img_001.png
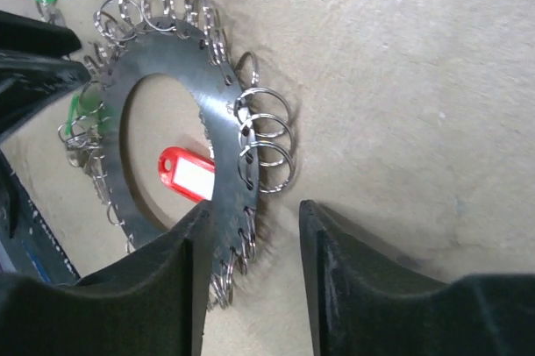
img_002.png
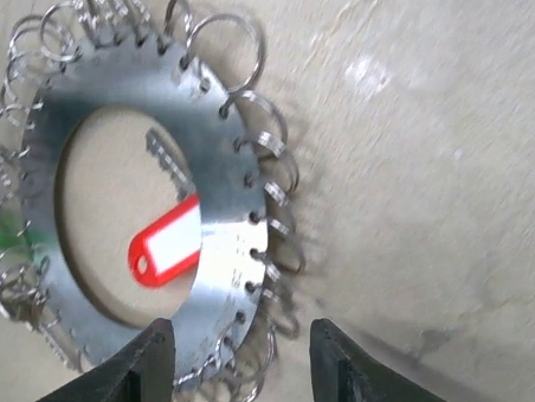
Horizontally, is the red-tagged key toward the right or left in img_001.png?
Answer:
left
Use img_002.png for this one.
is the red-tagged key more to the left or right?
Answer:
left
